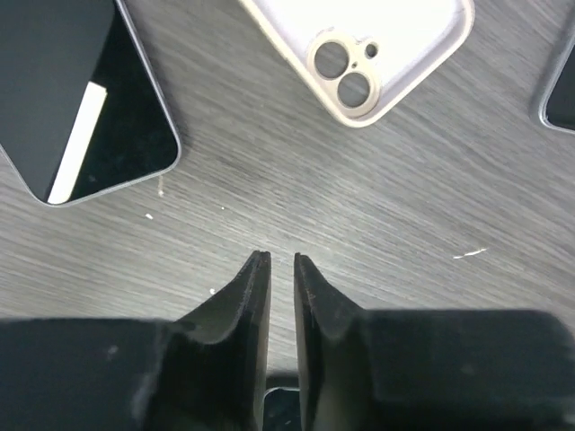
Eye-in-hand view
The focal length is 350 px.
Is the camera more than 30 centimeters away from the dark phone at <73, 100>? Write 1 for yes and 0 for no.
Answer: 0
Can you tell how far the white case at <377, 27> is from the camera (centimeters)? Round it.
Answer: 16 centimeters
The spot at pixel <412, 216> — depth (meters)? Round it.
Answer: 0.20 meters
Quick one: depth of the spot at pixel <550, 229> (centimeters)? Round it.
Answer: 22 centimeters
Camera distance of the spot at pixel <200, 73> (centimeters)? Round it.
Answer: 16 centimeters
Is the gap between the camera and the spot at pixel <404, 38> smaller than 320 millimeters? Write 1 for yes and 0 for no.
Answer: 1
